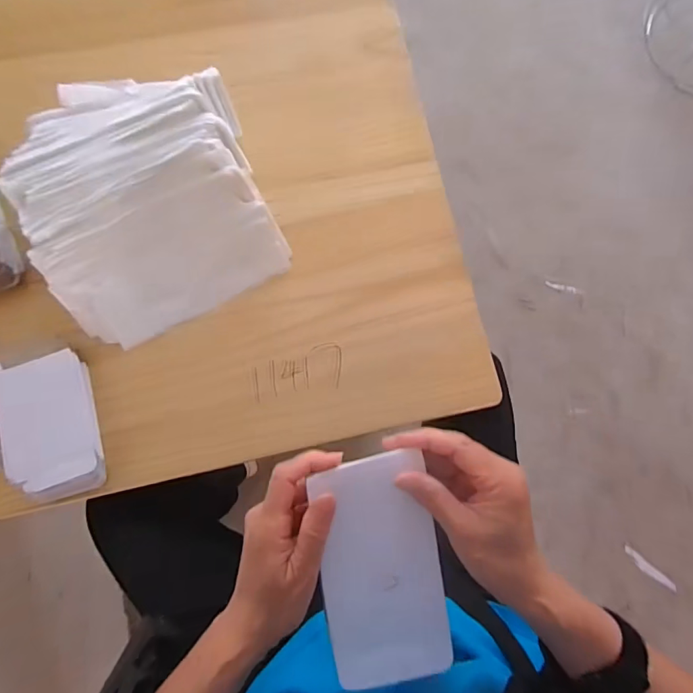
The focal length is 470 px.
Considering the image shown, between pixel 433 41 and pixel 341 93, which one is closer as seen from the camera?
pixel 341 93

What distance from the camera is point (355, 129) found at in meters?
0.633

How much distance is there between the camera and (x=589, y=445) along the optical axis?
3.408ft

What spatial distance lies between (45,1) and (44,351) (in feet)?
1.609

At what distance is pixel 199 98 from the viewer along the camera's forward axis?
59.0cm

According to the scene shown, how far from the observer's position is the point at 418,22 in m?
1.288

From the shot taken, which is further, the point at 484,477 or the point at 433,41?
the point at 433,41

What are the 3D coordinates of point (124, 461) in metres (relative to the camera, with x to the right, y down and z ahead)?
(-0.282, 0.145, 0.593)

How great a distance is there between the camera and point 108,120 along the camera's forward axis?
0.596 m

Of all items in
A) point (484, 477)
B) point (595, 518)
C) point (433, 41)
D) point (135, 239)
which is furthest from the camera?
point (433, 41)

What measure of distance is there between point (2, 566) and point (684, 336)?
1.351 meters

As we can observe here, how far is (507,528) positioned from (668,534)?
967mm

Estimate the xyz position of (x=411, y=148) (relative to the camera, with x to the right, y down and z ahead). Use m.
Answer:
(0.088, -0.269, 0.637)

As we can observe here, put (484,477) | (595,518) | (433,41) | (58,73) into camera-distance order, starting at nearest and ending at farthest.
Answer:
(484,477) → (58,73) → (595,518) → (433,41)

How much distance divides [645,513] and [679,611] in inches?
7.80

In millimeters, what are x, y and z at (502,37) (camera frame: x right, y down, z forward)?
(419, -829, 1261)

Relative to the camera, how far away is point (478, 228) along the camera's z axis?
103.5 cm

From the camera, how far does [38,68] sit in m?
0.685

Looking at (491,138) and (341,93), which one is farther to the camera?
(491,138)

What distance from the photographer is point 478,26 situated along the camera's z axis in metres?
1.268

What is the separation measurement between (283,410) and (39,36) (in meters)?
0.635

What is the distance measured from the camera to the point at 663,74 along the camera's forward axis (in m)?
1.126

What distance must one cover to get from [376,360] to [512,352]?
0.561m
